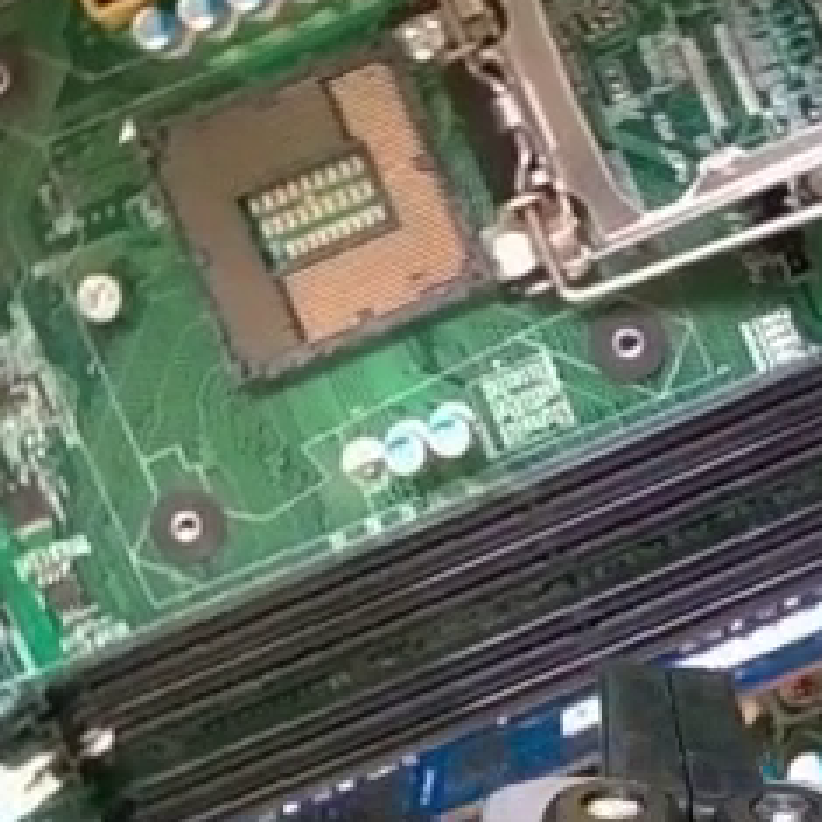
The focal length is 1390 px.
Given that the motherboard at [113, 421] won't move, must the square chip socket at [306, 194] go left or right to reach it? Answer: Left.
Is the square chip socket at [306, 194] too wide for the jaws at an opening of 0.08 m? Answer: No.
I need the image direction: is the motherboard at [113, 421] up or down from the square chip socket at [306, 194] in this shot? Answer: Down.
